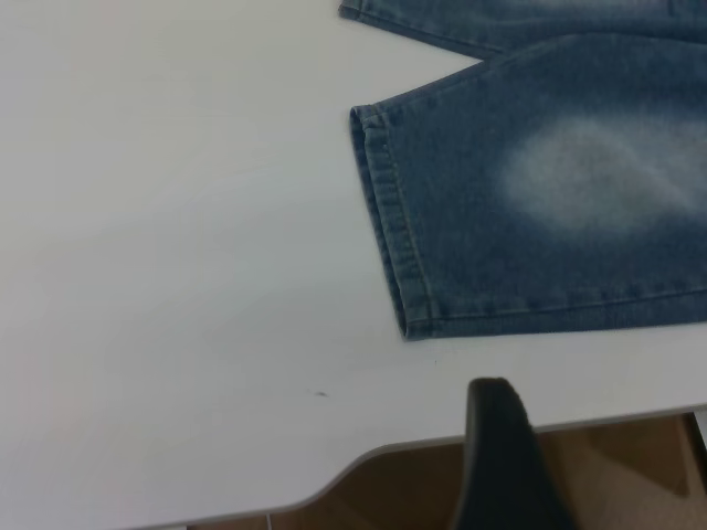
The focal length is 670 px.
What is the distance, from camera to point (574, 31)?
46.8 centimetres

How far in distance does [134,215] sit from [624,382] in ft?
1.055

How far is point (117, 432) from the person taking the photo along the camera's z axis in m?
0.396

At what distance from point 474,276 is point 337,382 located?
0.108 m

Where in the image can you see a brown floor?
(619, 465)

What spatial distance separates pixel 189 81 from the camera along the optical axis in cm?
48.6

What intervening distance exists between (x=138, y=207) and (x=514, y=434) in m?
0.393

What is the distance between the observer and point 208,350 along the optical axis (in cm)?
41.3

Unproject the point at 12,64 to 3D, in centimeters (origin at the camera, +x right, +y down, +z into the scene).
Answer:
(-25.3, -15.1, 49.6)

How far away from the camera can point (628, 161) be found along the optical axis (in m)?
0.441

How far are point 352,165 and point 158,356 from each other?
0.176 m

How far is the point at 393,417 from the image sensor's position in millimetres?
388

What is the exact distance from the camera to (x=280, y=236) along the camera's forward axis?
44.1 cm

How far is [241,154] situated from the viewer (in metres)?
0.464

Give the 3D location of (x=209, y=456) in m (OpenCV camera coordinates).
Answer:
(-0.086, 0.105, 0.386)
